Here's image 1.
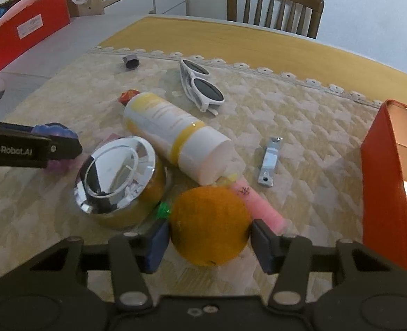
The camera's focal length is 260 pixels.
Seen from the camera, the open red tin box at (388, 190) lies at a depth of one hundred fifty-seven millimetres.
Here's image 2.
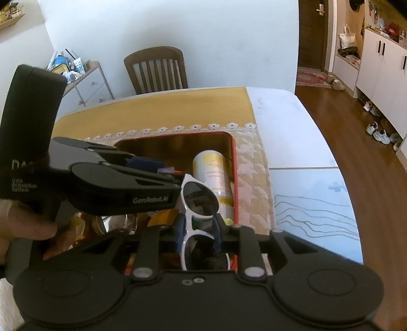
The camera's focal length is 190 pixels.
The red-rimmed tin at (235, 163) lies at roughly two hundred six millimetres from the camera.
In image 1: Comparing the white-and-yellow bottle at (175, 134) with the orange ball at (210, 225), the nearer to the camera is the orange ball.
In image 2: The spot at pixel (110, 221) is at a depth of one hundred ninety-six millimetres.
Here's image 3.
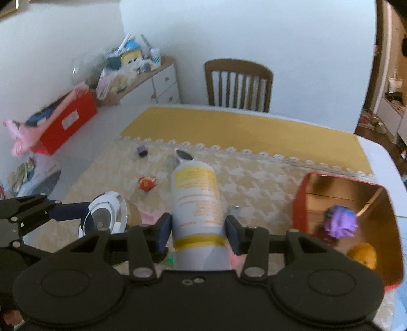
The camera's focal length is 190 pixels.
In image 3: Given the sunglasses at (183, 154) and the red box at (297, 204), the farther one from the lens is the sunglasses.
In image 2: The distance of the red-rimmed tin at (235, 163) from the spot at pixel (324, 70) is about two thousand nine hundred seventy-one millimetres.
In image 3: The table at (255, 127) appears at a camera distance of four hundred forty-nine millimetres.
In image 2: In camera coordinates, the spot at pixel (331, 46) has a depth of one thousand six hundred forty-eight millimetres.
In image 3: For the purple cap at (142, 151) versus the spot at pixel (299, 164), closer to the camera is the spot at pixel (299, 164).
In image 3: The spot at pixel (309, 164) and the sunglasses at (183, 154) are two hundred sixty-three millimetres apart.
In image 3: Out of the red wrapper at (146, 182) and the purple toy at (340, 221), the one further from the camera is the red wrapper.
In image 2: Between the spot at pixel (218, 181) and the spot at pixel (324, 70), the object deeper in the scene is the spot at pixel (324, 70).
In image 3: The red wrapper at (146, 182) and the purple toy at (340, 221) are three hundred seventeen millimetres apart.
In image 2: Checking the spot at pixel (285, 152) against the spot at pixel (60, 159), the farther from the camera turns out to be the spot at pixel (285, 152).
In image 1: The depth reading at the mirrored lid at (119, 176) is one hundred eighty-four millimetres.
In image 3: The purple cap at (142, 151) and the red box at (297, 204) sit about three hundred twenty-nine millimetres from each other.
